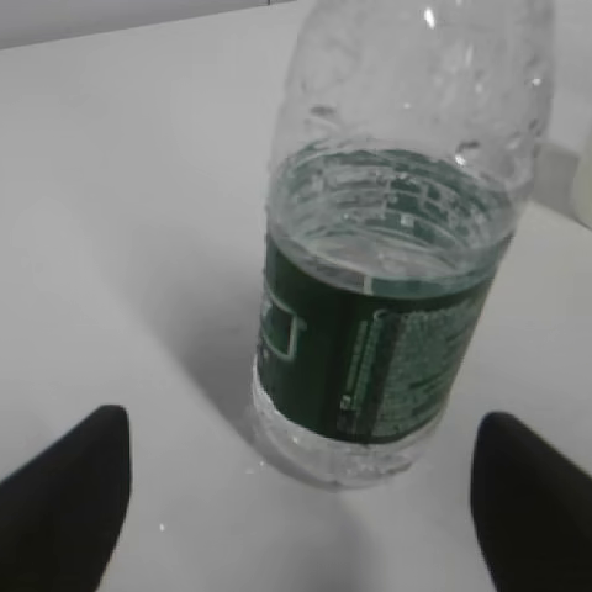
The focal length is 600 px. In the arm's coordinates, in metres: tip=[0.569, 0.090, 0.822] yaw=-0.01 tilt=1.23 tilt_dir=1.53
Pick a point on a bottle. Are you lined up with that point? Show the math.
Bottle: pixel (390, 258)
Spot straight below the gripper: (289, 569)
Gap right in the picture ≈ 0.016 m
Gap up in the picture ≈ 0.029 m
Picture right, in the arm's axes = (cos(yaw), sin(yaw)) = (cos(-0.01), sin(-0.01)) = (1.000, -0.010)
Picture up, in the arm's axes = (-sin(yaw), cos(yaw)) = (0.010, 1.000)
Move = gap right × picture right + gap up × picture up = 0.016 × (1.000, -0.010) + 0.029 × (0.010, 1.000) = (0.016, 0.029) m
New position = tip + move = (0.569, 0.090) + (0.016, 0.029) = (0.585, 0.119) m
Distance to move = √(0.016² + 0.029²) = 0.033 m
Lined up (within 0.02 m)? 0.033 ≥ 0.02, so no
